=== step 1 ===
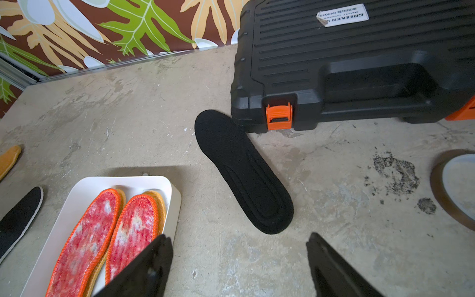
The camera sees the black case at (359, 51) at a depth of 22 cm.
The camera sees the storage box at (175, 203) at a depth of 24 cm.
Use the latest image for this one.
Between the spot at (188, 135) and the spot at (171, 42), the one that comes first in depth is the spot at (188, 135).
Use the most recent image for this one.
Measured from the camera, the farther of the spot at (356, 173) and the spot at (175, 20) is the spot at (175, 20).
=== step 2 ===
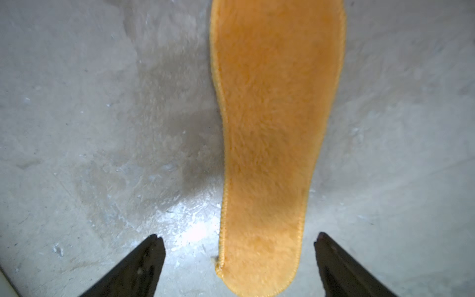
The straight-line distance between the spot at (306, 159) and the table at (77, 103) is 16 cm.
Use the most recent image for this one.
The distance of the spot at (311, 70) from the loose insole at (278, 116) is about 3 cm.
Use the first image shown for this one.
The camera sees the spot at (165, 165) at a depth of 31 cm.
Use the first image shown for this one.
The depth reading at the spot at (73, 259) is 24 cm.
